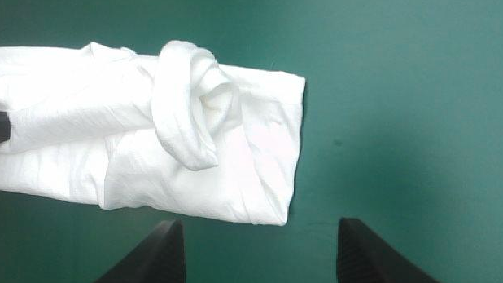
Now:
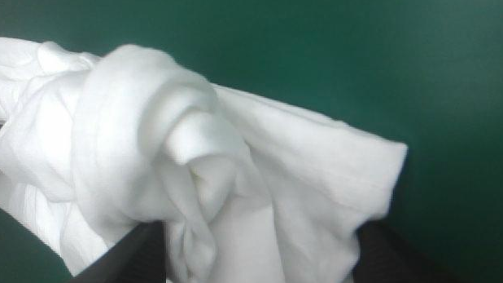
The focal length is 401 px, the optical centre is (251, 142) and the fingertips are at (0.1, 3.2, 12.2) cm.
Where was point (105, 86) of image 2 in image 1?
[171, 58]
